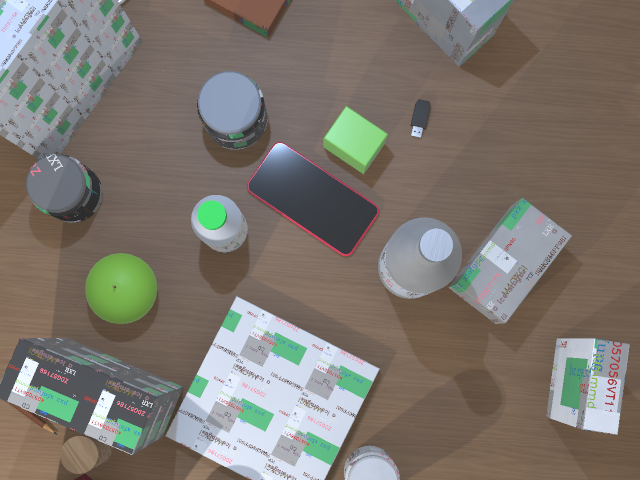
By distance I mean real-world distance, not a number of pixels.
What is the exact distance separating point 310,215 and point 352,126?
120 mm

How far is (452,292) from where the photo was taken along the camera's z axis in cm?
128.8

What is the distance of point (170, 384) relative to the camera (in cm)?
124.3

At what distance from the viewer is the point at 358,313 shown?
50.64 inches

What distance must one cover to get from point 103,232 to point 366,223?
0.312 m

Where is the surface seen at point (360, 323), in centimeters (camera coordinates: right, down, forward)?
(4.8, 9.8, 128.5)

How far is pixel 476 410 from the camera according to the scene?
1.276m

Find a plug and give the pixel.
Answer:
(420, 117)

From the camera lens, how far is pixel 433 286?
3.586 ft

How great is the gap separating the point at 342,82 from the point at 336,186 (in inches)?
5.03

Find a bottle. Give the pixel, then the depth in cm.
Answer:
(420, 258), 102.7 cm

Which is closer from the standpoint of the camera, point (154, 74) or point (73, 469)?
point (73, 469)

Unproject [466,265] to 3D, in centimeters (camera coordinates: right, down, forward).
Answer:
(17.1, 3.0, 127.1)

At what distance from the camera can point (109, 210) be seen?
4.259 feet

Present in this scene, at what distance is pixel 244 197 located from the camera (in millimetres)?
1299

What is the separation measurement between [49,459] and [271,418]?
0.870ft

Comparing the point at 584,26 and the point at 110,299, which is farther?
the point at 584,26

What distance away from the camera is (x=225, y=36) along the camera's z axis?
51.84 inches

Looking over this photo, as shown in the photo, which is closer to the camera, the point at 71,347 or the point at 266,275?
the point at 71,347
